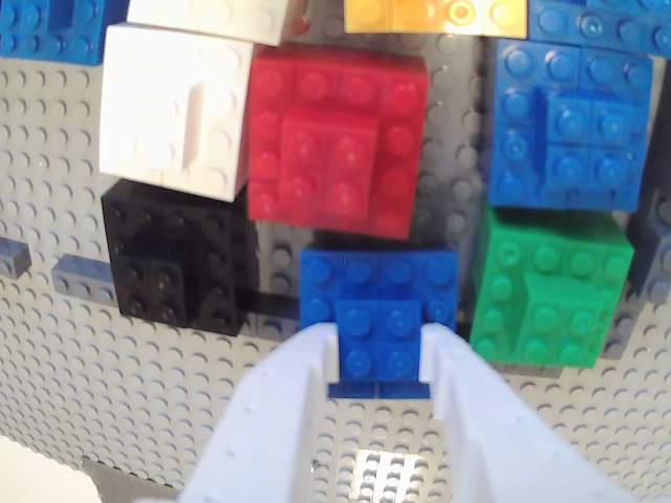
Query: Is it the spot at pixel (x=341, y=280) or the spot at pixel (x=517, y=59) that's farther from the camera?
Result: The spot at pixel (x=341, y=280)
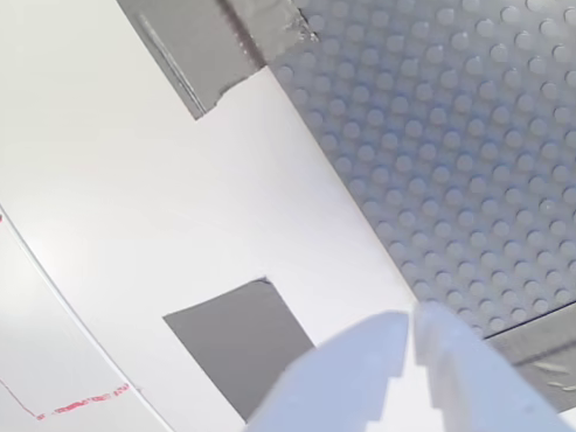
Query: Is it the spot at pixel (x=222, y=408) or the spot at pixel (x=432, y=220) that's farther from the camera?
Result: The spot at pixel (x=222, y=408)
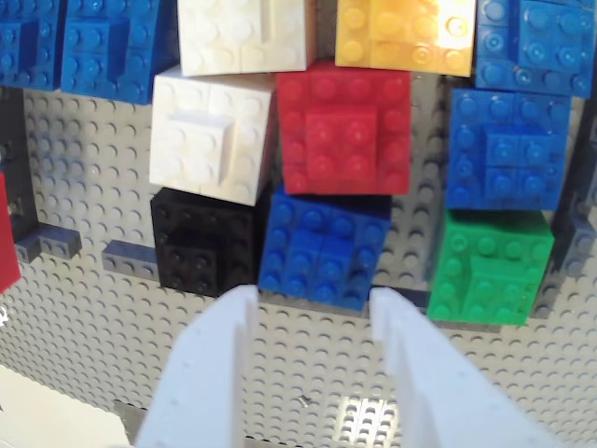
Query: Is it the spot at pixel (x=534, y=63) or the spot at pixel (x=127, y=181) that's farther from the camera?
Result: The spot at pixel (x=127, y=181)
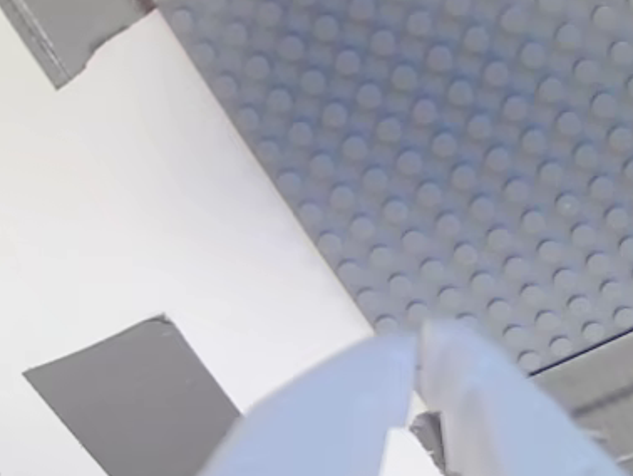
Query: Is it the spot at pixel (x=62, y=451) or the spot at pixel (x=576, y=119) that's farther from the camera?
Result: The spot at pixel (x=62, y=451)
